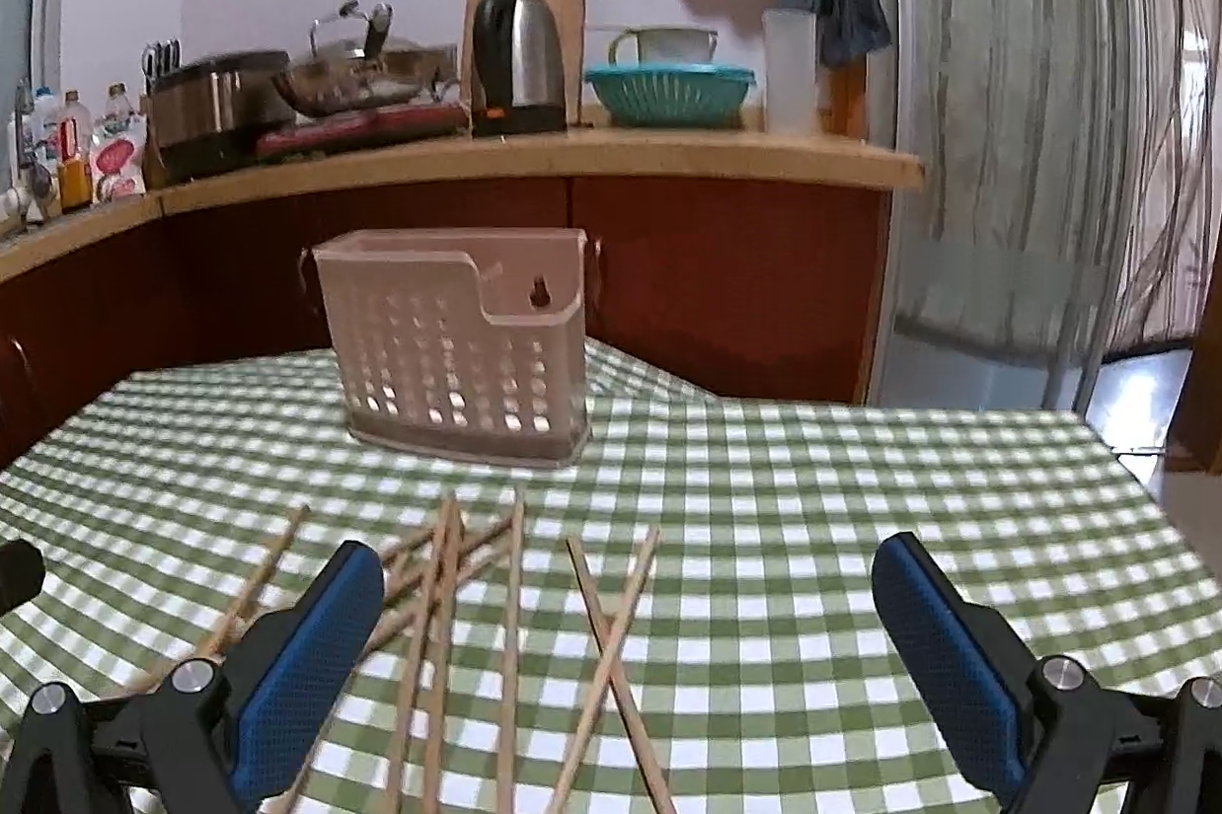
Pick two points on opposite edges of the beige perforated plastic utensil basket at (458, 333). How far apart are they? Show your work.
Real size ≈ 15.7 cm
Edges: (449, 230), (452, 456)
Size in pixels = √((452 − 449)² + (456 − 230)²) = 226 px
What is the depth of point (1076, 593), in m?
0.261
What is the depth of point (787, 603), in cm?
28.4
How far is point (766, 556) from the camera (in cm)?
31.8
